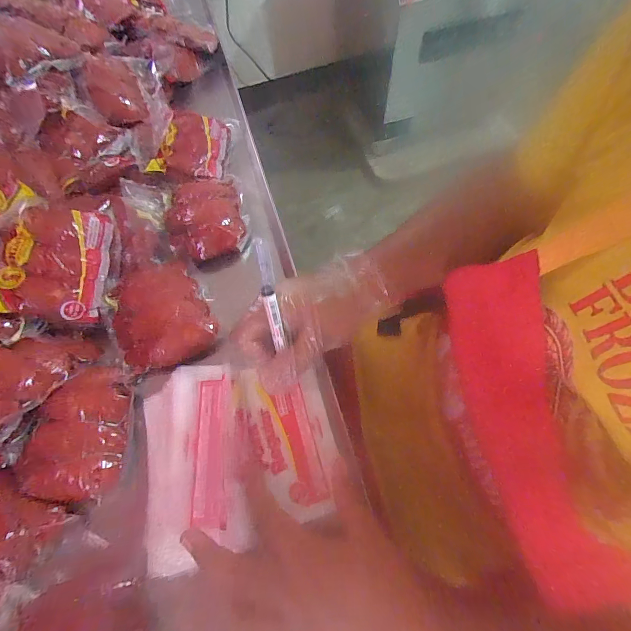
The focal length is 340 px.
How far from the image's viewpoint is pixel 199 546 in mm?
262

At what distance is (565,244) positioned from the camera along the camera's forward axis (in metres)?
0.249

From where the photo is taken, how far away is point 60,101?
0.416 metres

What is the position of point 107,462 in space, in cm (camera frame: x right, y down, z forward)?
(-20.2, 14.3, 33.1)

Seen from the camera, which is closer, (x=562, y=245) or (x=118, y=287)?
(x=562, y=245)

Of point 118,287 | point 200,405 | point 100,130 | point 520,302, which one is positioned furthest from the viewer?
point 100,130

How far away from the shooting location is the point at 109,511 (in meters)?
0.317

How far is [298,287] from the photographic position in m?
0.330

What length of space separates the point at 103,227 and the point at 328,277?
0.265 metres

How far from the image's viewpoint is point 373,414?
40.2cm

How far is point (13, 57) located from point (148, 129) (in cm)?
15.4

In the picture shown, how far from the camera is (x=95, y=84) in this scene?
0.472 meters

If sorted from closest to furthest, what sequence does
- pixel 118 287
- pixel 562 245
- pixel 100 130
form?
pixel 562 245 < pixel 118 287 < pixel 100 130

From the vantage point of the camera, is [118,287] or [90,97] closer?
[118,287]

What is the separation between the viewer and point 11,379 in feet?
1.089

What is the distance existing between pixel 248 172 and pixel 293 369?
1.096ft

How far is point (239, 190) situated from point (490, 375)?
39.0 cm

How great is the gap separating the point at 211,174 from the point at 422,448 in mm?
445

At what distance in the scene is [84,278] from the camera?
381 millimetres

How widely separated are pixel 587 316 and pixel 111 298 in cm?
46.3

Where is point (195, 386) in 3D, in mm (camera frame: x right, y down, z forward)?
(-122, 71, 343)

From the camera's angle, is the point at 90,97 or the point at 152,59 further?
the point at 152,59

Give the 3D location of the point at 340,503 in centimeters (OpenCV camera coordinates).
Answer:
(2.3, 17.6, 31.8)
